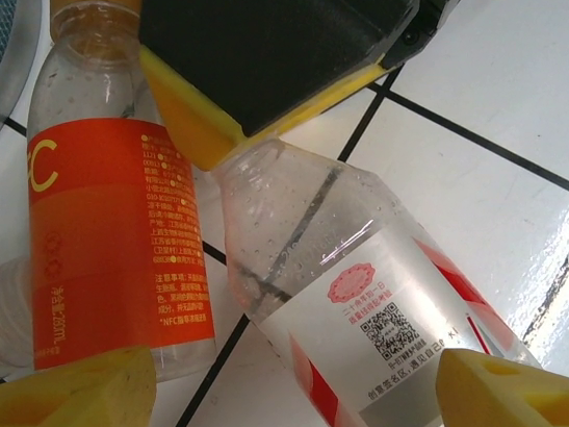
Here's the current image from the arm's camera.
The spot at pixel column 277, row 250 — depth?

About 11.9 centimeters

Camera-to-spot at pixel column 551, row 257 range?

About 16.2 centimeters

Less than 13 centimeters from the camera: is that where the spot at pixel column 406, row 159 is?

No

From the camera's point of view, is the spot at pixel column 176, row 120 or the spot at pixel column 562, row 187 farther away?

The spot at pixel column 562, row 187

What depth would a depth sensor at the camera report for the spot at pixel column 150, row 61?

About 10.0 centimeters

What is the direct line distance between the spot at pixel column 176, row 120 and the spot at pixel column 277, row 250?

About 4.6 centimeters

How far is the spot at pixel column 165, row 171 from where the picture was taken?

About 14.0 centimeters

